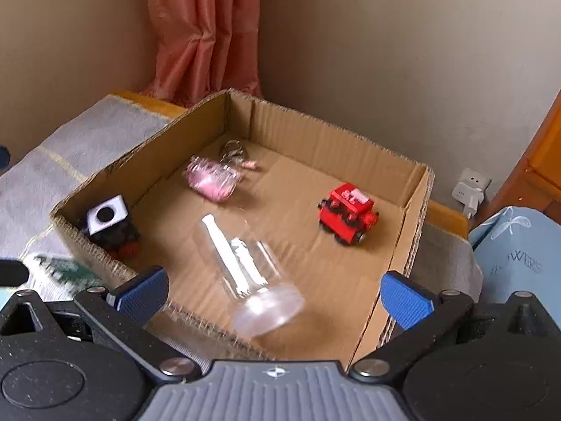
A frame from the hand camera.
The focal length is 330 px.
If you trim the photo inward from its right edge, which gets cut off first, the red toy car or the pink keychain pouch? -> the red toy car
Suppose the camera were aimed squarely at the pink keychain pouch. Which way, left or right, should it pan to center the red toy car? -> right
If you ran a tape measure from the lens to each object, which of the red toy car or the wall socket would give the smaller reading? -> the red toy car
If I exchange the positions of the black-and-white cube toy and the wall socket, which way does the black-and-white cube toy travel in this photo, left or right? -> right
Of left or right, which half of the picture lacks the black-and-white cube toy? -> right
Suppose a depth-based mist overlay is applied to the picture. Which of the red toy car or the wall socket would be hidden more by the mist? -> the wall socket
